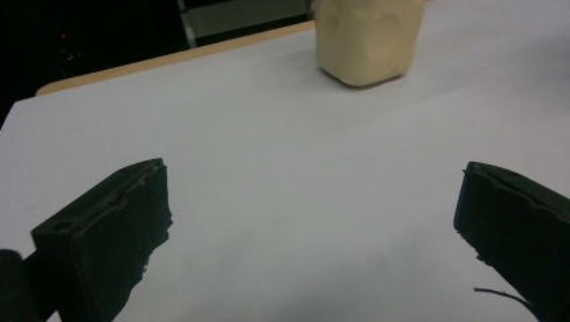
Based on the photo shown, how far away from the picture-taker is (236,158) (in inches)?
9.04

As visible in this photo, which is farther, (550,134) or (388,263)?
(550,134)

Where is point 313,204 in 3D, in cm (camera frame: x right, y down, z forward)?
(1.8, 2.8, 18.9)

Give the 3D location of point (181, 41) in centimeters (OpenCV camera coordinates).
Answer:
(-55.5, -64.1, 155.5)

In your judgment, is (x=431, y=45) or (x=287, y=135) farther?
(x=431, y=45)

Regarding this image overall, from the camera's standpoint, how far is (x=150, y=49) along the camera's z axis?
154.5 cm

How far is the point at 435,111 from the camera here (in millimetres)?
257

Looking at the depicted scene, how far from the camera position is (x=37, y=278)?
0.057 m

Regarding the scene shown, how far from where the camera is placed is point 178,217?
0.622ft

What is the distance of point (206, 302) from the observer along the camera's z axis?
14.7 cm

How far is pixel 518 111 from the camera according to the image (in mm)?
247

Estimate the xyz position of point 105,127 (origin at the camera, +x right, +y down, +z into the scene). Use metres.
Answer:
(-0.172, -0.032, 0.278)

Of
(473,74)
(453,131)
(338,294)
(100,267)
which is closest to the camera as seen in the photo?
(100,267)

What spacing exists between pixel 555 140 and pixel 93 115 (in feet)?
1.336

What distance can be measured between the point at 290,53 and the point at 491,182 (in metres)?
0.337

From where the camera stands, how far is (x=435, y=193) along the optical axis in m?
0.188

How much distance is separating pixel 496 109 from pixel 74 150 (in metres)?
0.369

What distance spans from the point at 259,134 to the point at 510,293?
0.191m

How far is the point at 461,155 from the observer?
212 mm

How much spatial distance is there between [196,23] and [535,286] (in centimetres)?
173.8

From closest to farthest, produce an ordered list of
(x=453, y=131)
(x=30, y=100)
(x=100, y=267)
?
(x=100, y=267)
(x=453, y=131)
(x=30, y=100)

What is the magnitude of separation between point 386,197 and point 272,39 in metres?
0.319

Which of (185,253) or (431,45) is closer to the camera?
(185,253)
